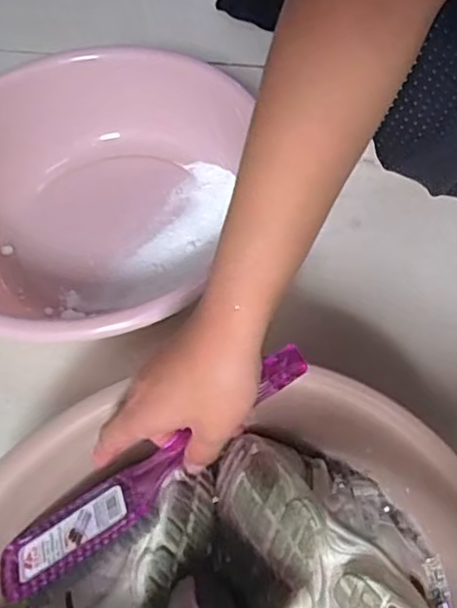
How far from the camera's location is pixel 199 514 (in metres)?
0.484

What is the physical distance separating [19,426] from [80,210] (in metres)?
0.229

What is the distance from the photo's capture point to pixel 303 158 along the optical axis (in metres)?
0.309

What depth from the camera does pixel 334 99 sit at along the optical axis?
0.295 metres

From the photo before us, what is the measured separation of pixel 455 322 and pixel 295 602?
0.967ft

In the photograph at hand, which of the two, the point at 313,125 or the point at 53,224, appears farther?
the point at 53,224

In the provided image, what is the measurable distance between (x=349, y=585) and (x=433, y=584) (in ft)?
0.237

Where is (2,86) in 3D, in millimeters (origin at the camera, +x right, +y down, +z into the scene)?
(-225, -228, 652)

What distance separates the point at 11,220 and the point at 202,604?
1.392ft

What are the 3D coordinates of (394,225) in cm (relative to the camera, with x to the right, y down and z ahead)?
(17.9, -8.5, 62.4)

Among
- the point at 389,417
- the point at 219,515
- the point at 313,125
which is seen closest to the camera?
the point at 313,125

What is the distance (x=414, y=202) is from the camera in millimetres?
625

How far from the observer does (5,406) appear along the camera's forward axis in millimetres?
593

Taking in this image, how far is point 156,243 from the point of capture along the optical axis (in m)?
0.660

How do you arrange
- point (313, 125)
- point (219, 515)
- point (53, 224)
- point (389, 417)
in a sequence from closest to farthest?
point (313, 125)
point (389, 417)
point (219, 515)
point (53, 224)

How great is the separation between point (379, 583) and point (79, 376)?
1.062 feet

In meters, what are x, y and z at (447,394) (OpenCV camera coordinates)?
(0.209, 0.083, 0.558)

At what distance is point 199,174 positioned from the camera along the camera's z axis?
0.696 meters

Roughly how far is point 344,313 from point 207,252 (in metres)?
0.156

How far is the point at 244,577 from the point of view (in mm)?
472

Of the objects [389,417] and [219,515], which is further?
[219,515]

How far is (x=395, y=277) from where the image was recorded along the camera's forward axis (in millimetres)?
616
